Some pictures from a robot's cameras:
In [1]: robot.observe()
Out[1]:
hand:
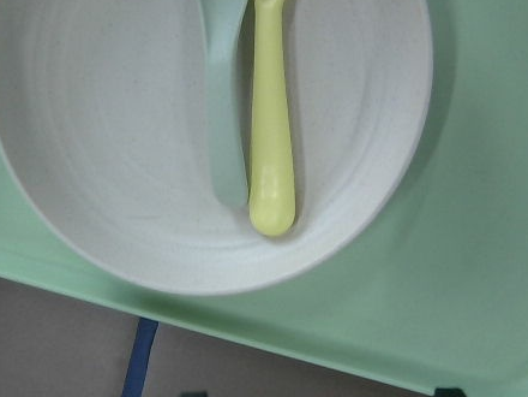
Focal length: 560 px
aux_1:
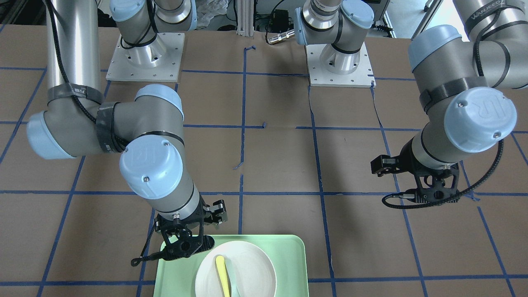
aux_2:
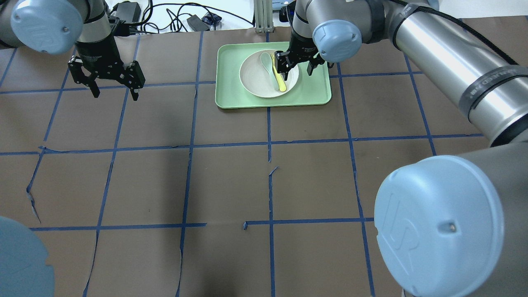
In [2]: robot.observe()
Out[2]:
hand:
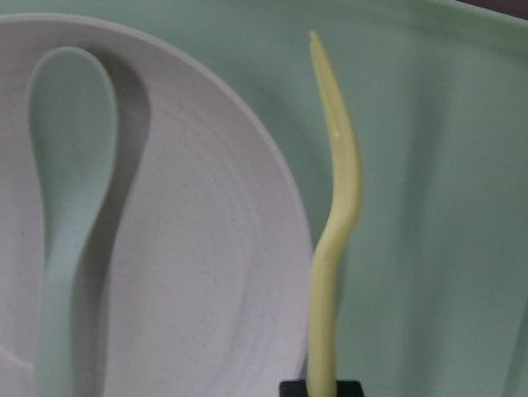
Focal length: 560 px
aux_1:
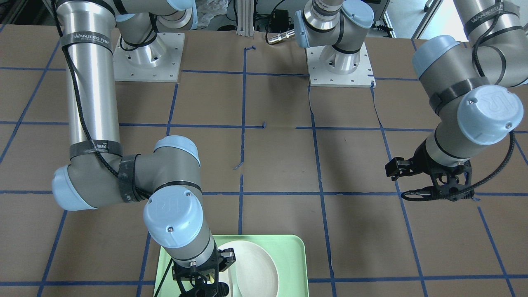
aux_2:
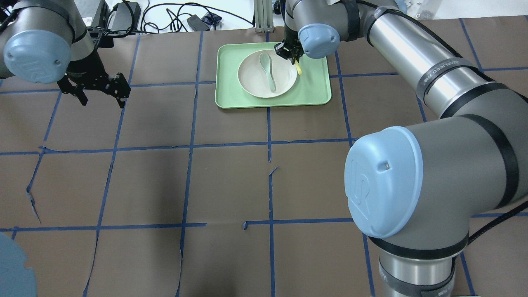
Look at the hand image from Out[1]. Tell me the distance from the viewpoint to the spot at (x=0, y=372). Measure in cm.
29.9 cm
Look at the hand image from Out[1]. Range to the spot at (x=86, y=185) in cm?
27.4 cm
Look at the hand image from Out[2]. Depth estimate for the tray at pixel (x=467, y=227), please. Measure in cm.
23.7 cm
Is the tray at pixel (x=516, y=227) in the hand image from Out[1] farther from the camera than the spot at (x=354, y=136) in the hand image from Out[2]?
yep
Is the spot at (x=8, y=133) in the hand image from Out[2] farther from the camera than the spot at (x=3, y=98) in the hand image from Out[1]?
nope
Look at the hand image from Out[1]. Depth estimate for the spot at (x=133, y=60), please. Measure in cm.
27.6 cm
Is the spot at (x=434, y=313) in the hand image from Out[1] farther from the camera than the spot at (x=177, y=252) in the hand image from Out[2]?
yep
